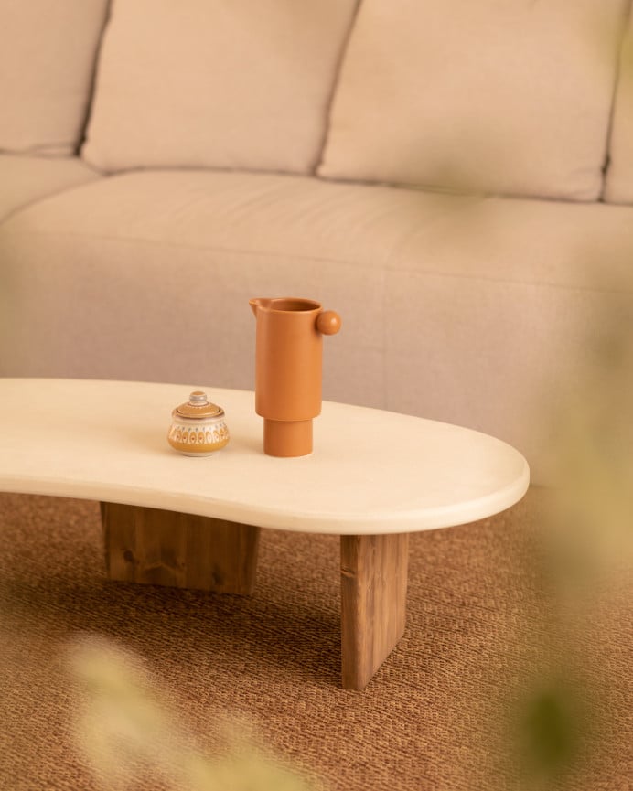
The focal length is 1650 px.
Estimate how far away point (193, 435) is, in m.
2.217
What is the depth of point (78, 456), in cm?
224.5
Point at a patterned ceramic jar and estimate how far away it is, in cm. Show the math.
Position in the image: (198, 427)
Edge pixels: (194, 455), (202, 392)
Size in pixels = sqrt((202 - 194)^2 + (455 - 392)^2) = 64 px
True size ≈ 8.6 cm
Distance from the camera = focal length * true size / size in pixels = 1650 * 8.6 / 64 = 221.7 cm
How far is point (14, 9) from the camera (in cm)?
341.4
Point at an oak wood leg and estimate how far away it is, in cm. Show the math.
Position in the image: (179, 549)
Edge pixels: (104, 536), (256, 563)
Size in pixels = sqrt((256 - 104)^2 + (563 - 536)^2) = 154 px
True size ≈ 24.3 cm
Distance from the camera = focal length * true size / size in pixels = 1650 * 24.3 / 154 = 260.4 cm
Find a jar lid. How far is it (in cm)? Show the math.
Position in the image: (198, 407)
Edge pixels: (176, 407), (223, 410)
Size in pixels = sqrt((223 - 176)^2 + (410 - 407)^2) = 47 px
True size ≈ 6.5 cm
Distance from the camera = focal length * true size / size in pixels = 1650 * 6.5 / 47 = 228.2 cm
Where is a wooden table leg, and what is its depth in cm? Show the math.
Position in the image: (371, 603)
Edge pixels: (360, 689), (380, 537)
Size in pixels = sqrt((380 - 360)^2 + (689 - 537)^2) = 153 px
True size ≈ 21.4 cm
Distance from the camera = focal length * true size / size in pixels = 1650 * 21.4 / 153 = 230.8 cm
